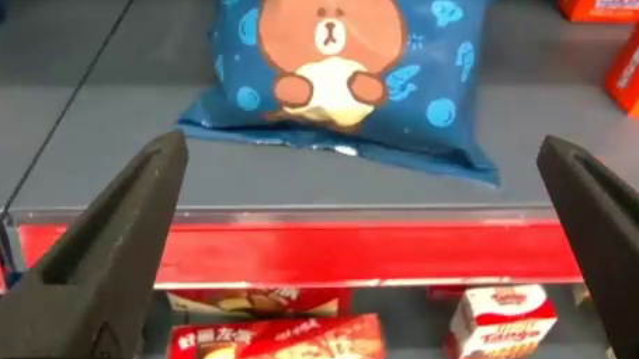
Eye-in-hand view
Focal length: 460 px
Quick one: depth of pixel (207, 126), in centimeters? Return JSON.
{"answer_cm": 28}

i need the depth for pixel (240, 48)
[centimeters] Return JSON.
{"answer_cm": 24}

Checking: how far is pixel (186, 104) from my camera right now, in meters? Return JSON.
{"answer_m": 0.31}

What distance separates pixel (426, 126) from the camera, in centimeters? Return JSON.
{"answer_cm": 25}

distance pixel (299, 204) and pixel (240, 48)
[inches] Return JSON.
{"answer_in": 3}

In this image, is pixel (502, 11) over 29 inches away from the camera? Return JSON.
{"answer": false}

